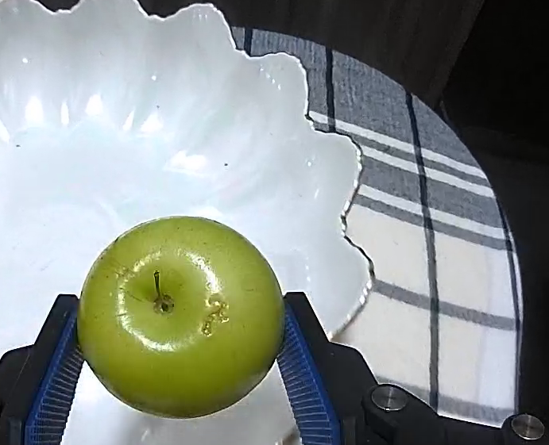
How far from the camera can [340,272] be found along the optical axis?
20.0cm

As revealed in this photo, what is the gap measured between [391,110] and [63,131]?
22.7cm

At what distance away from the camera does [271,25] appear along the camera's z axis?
0.763 metres

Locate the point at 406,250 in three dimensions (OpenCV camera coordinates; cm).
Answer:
(7.9, 1.7, 28.5)

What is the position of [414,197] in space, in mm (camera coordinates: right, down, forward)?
(90, -14, 307)

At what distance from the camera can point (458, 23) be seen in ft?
2.447

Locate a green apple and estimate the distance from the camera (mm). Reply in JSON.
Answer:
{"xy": [181, 318], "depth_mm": 99}

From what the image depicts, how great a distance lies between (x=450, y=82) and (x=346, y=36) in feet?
0.687

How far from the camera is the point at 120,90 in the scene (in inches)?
10.83

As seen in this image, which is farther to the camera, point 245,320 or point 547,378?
point 547,378

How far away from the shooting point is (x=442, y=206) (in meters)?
0.307

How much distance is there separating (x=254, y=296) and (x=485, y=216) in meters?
0.254

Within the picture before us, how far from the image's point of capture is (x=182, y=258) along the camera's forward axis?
0.104 m

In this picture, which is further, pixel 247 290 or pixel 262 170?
pixel 262 170

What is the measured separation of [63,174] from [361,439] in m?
0.239

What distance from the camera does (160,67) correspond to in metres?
0.272

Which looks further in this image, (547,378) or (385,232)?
(547,378)

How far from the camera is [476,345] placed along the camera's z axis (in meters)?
0.260
